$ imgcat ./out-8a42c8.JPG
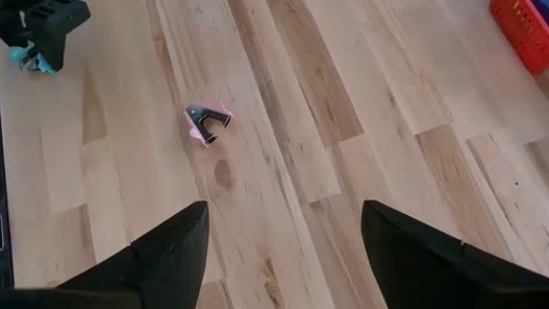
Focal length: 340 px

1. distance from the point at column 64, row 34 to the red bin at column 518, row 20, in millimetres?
Around 452 mm.
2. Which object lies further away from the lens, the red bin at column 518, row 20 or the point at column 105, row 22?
The point at column 105, row 22.
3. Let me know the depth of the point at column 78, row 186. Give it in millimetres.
Around 369 mm.
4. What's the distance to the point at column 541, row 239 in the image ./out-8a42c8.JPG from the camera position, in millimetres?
Around 310 mm.
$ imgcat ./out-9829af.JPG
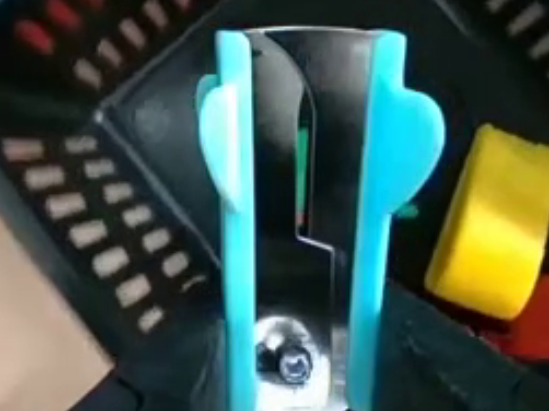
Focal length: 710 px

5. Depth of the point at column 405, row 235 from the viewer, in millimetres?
Around 166 mm.
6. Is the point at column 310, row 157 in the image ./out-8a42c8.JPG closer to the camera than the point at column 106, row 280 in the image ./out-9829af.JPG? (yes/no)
No.
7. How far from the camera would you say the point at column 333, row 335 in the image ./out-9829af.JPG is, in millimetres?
Around 96 mm.
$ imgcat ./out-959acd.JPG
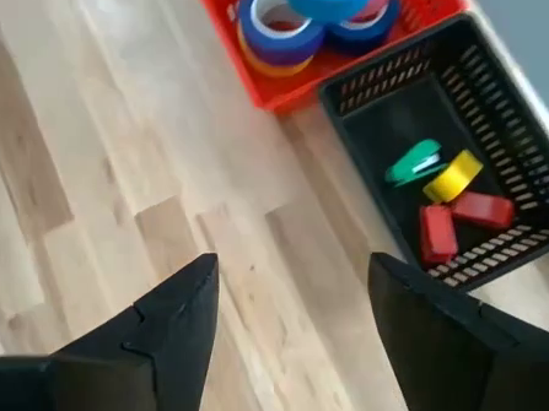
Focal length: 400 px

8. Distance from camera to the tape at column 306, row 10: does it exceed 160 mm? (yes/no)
Yes.
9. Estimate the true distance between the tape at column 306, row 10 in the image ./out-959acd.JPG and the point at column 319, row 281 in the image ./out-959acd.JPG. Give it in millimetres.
Around 188 mm.
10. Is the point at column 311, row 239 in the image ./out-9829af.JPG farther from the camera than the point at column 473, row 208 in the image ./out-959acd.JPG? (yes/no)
No.
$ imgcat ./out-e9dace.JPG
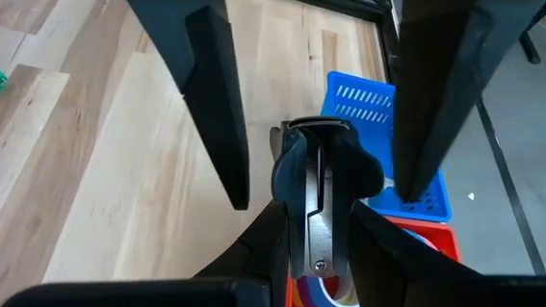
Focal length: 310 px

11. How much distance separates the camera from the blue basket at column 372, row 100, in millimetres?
Around 348 mm.
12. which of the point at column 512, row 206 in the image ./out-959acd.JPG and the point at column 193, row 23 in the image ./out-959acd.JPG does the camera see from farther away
The point at column 193, row 23 in the image ./out-959acd.JPG.
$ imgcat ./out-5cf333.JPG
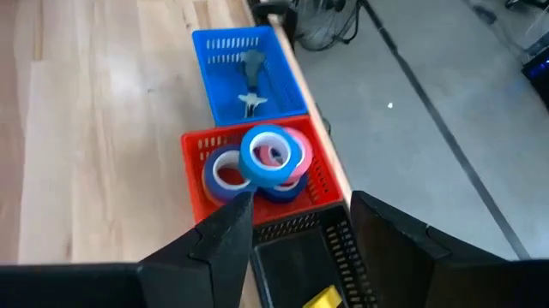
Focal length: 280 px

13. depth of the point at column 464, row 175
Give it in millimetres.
Around 1551 mm.
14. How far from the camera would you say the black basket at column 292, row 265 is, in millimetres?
Around 302 mm.
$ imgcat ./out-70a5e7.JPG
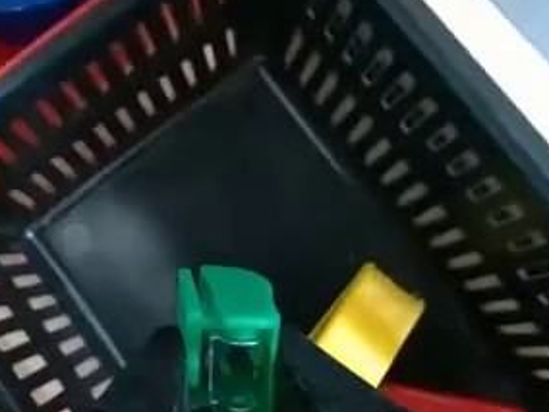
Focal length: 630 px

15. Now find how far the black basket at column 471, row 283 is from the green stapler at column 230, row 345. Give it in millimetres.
Around 93 mm.
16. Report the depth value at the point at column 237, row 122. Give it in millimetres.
Around 178 mm.
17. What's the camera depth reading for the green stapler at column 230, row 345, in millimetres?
Around 89 mm.
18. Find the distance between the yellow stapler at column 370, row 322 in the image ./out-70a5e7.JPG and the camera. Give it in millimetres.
Around 152 mm.
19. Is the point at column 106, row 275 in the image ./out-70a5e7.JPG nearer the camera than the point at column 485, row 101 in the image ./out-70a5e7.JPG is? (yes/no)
No.
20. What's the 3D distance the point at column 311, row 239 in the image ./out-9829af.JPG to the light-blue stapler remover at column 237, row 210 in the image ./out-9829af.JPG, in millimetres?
Around 11 mm.
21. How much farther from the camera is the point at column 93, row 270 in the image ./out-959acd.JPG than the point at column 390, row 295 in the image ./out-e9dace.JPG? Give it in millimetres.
238 mm.
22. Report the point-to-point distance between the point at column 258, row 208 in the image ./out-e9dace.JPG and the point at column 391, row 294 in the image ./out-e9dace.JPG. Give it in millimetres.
Around 232 mm.
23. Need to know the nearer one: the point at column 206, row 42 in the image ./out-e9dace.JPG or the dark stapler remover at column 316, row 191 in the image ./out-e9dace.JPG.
The point at column 206, row 42 in the image ./out-e9dace.JPG.
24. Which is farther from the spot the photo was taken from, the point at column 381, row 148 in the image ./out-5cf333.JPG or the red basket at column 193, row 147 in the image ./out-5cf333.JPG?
The point at column 381, row 148 in the image ./out-5cf333.JPG.
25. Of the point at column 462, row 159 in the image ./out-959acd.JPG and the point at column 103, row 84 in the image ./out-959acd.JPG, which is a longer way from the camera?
The point at column 103, row 84 in the image ./out-959acd.JPG.
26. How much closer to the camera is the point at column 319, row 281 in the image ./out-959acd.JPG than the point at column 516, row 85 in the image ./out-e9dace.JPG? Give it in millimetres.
1858 mm.
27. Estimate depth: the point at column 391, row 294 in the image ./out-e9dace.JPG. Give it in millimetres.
Around 63 mm.
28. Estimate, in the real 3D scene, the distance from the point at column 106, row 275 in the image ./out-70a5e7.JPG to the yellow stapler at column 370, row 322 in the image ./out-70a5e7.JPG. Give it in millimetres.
Around 71 mm.
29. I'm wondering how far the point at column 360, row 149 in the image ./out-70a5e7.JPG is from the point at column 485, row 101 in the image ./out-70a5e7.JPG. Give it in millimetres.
Around 46 mm.
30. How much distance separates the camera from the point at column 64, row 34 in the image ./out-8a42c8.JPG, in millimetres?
Around 331 mm.
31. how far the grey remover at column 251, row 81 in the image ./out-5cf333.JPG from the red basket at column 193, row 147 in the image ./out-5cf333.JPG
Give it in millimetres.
Around 146 mm.
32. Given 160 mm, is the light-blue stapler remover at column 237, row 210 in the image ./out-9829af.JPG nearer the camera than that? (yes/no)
Yes.
